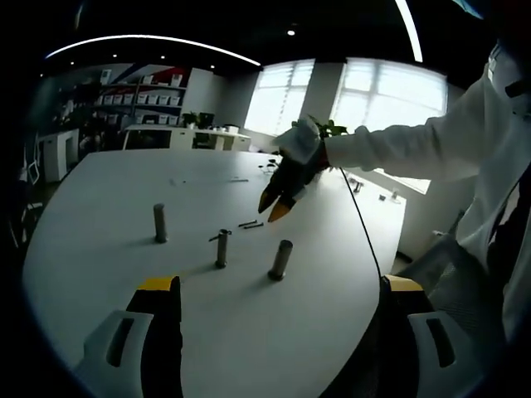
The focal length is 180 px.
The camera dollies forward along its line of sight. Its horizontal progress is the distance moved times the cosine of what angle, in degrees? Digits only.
22
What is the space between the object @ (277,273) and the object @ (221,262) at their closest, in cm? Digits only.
6.6
